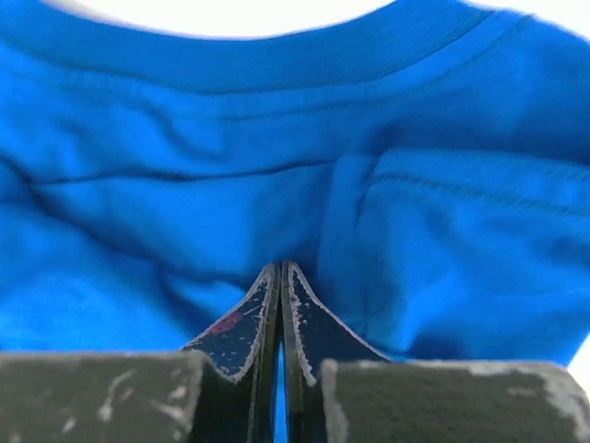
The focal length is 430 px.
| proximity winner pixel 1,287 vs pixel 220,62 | Pixel 220,62 |
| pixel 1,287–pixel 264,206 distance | 4.0 inches |
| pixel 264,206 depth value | 5.6 inches |
